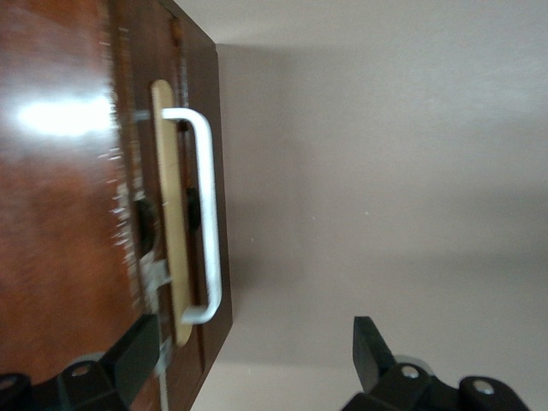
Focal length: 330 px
Prompt: how far should the hand go to the side and up or down to be in front of the handle at (205,214)
[m]
Response: Just 0.044 meters left and 0.050 meters up.

Prompt: Distance from the jaw tips to the handle at (205,214) along the approach axis (m)?
Response: Around 0.095 meters to go.

